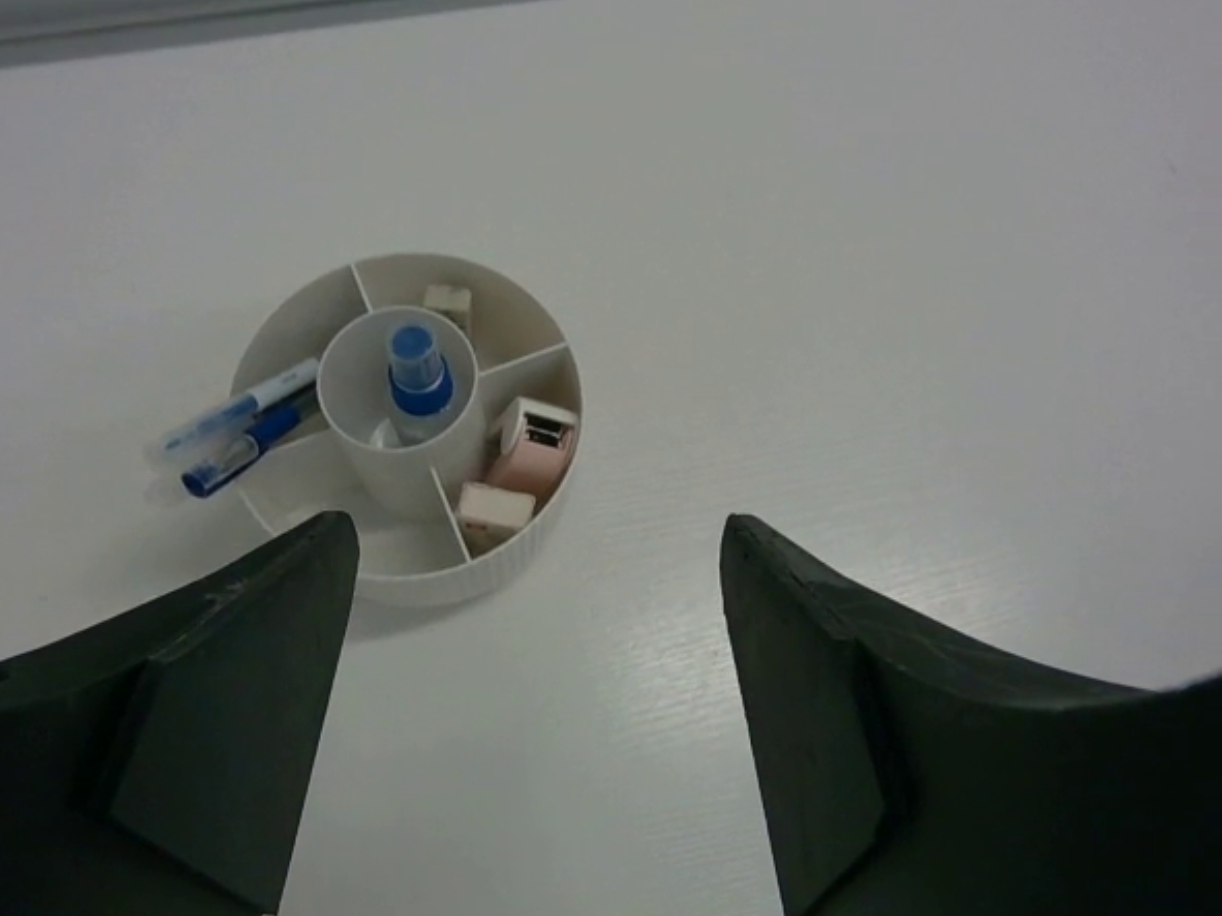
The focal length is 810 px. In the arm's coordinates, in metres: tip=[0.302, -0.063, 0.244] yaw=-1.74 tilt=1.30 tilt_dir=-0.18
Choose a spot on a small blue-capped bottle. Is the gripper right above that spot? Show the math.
Small blue-capped bottle: pixel (420, 373)
Going straight down, the gripper lands at: (532, 693)
Gap right in the picture ≈ -0.039 m
Gap up in the picture ≈ 0.088 m
Picture right, in the arm's axes = (cos(yaw), sin(yaw)) = (cos(-1.74), sin(-1.74)) = (-0.168, -0.986)
Picture up, in the arm's axes = (-sin(yaw), cos(yaw)) = (0.986, -0.168)
Move = gap right × picture right + gap up × picture up = -0.039 × (-0.168, -0.986) + 0.088 × (0.986, -0.168) = (0.093, 0.024) m
Goal = tip + move = (0.302, -0.063) + (0.093, 0.024) = (0.395, -0.039) m
Distance to move = √(0.093² + 0.024²) = 0.096 m
Lined up (within 0.02 m)? 0.096 ≥ 0.02, so no
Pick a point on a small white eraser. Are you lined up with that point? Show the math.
Small white eraser: pixel (493, 513)
Going straight down, the gripper lands at: (532, 693)
Gap right in the picture ≈ -0.016 m
Gap up in the picture ≈ 0.059 m
Picture right, in the arm's axes = (cos(yaw), sin(yaw)) = (cos(-1.74), sin(-1.74)) = (-0.168, -0.986)
Picture up, in the arm's axes = (-sin(yaw), cos(yaw)) = (0.986, -0.168)
Move = gap right × picture right + gap up × picture up = -0.016 × (-0.168, -0.986) + 0.059 × (0.986, -0.168) = (0.061, 0.006) m
Goal = tip + move = (0.302, -0.063) + (0.061, 0.006) = (0.363, -0.057) m
Distance to move = √(0.061² + 0.006²) = 0.061 m
Lined up (within 0.02 m)? 0.061 ≥ 0.02, so no
